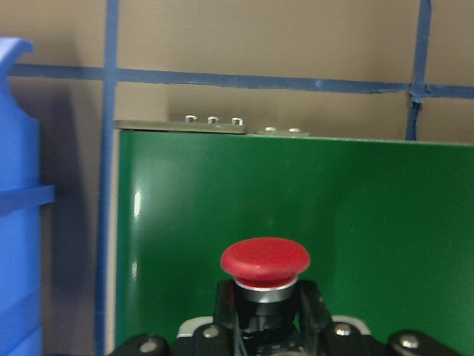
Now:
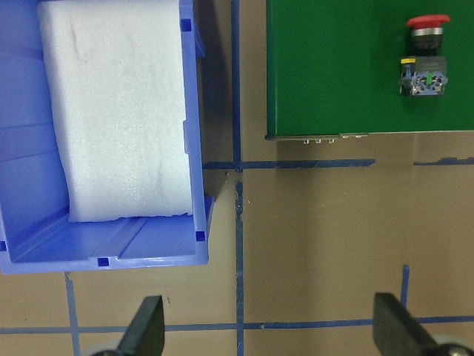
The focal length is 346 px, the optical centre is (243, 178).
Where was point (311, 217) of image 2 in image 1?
out of view
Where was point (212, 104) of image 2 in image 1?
[66, 281]
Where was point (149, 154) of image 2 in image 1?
out of view
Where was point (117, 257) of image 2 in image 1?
out of view
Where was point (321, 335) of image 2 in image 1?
out of view
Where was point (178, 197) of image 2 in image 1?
out of view
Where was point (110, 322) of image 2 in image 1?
out of view
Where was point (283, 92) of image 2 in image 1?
[136, 311]
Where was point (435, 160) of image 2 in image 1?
out of view
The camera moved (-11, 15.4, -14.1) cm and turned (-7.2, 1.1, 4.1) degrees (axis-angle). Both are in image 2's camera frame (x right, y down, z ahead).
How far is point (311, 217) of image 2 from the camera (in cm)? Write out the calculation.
Same point in image 1: out of view, so can't triangulate
Depth by eye ≈ 48.1 cm
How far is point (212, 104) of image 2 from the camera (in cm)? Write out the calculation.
Same point in image 1: (66, 281)
Lens distortion: small
With the camera's turn undone = (66, 281) rotated by (7.2, -1.1, -4.1) degrees = (69, 248)
Shift in y = 248 − 104 = 144 px
Pixels from centre = 248 − 178 = 70 px
Depth = (focal length × move down − pixels from centre × move ahead) ÷ shift = (346 × 15.4 − 70 × (-14.1)) ÷ 144 = (5328.4 − (-987)) ÷ 144 = 6315.4 ÷ 144 = 43.9 cm
